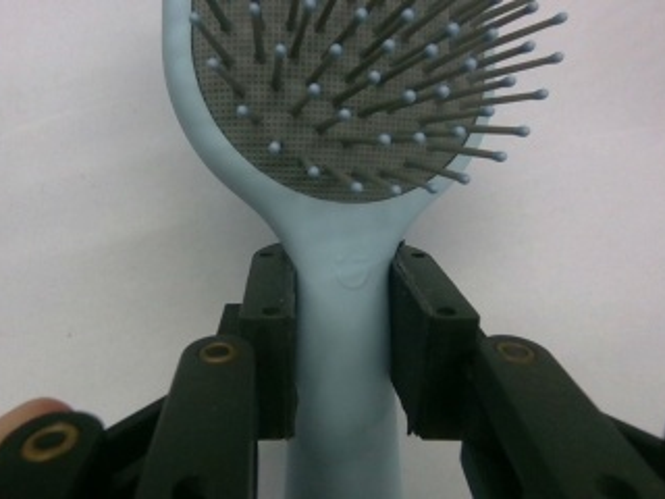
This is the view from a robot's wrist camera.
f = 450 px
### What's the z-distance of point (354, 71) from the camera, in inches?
3.2 inches

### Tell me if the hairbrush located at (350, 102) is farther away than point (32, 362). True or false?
false

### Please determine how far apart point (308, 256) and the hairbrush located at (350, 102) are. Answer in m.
0.030 metres

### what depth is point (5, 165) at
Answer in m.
0.135 metres

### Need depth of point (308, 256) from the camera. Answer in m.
0.090 metres

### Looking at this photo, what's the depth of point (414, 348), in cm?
7.9 centimetres

